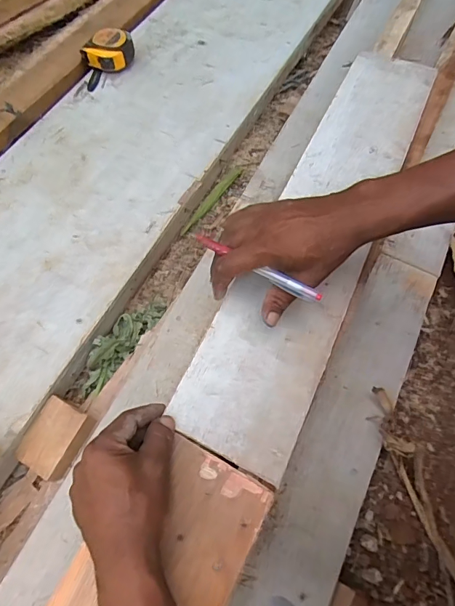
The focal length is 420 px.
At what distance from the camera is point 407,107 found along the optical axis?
0.579 meters

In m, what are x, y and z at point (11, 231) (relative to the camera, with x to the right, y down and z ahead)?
(-0.308, -0.103, 0.575)

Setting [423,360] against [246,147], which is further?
[246,147]

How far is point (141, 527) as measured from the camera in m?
0.294

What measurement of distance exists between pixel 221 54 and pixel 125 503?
759mm

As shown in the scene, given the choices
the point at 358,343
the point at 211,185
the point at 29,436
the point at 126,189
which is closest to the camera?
the point at 29,436

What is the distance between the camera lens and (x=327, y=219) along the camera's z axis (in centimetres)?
36.1

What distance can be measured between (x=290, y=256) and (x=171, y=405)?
177 millimetres

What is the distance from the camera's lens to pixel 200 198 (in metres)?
0.674

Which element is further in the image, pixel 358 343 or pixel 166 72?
pixel 166 72

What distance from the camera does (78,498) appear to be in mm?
324

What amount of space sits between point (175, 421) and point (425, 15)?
0.898 metres

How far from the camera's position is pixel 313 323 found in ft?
1.411

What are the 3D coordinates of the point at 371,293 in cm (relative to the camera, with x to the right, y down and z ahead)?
(19.3, -1.4, 57.4)

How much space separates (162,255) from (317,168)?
0.252 m

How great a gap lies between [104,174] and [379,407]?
1.669 ft

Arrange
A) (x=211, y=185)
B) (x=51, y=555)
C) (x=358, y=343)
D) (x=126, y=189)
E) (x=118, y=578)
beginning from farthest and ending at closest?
(x=211, y=185) > (x=126, y=189) > (x=358, y=343) > (x=51, y=555) > (x=118, y=578)

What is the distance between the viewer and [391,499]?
19.90 inches

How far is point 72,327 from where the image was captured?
1.713 feet

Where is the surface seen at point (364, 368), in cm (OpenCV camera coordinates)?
(17.0, 8.0, 53.1)

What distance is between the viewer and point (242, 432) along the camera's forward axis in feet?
1.268

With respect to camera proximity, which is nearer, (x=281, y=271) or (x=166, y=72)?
(x=281, y=271)

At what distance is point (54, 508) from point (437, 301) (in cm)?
56.6
